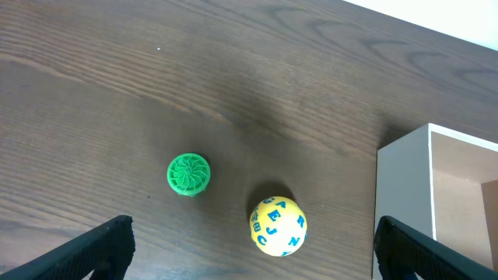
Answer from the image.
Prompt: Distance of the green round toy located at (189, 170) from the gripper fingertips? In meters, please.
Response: 0.225m

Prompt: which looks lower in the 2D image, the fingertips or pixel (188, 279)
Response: pixel (188, 279)

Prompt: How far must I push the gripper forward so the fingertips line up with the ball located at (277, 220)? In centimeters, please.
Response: 13.2cm

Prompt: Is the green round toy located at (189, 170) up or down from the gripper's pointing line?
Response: down

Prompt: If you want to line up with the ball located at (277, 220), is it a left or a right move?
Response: right

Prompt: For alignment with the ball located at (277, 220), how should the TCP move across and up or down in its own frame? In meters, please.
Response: 0.028m right, 0.121m down

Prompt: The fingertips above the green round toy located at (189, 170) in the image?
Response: no

